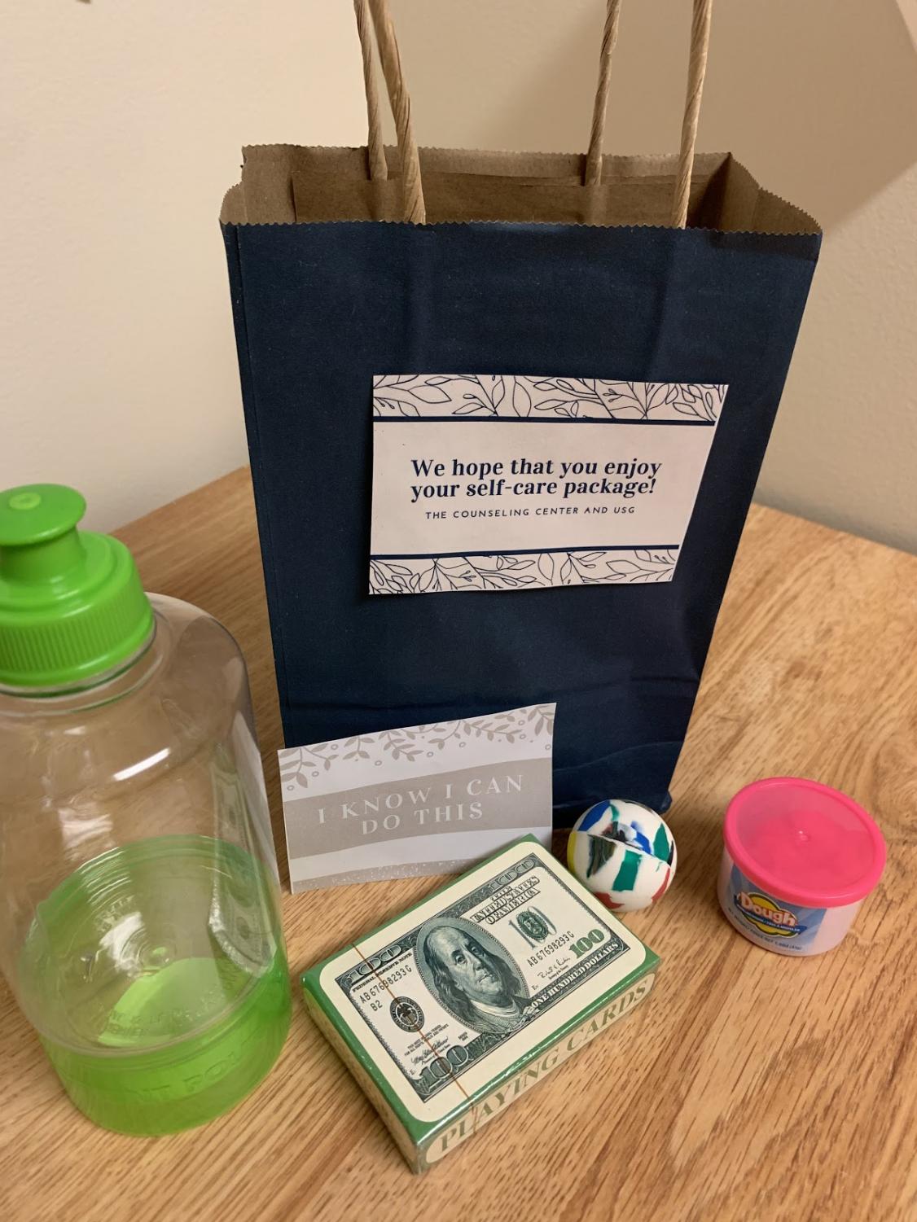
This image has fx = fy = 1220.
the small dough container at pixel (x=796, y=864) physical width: 5.1 centimetres
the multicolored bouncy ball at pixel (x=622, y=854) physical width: 3.5 centimetres
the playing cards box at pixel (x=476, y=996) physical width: 5.9 centimetres
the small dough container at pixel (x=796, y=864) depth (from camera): 35.8 centimetres
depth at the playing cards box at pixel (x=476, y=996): 33.0 centimetres
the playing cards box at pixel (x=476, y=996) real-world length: 8.3 centimetres
